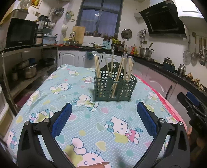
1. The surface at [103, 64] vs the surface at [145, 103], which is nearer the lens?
the surface at [145, 103]
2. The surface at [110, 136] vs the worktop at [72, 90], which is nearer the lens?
the surface at [110, 136]
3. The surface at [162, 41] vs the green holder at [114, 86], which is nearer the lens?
the green holder at [114, 86]
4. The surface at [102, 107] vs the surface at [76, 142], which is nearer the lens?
the surface at [76, 142]
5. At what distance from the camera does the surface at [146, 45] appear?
1496 millimeters
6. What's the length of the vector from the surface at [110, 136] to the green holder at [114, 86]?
196 millimeters
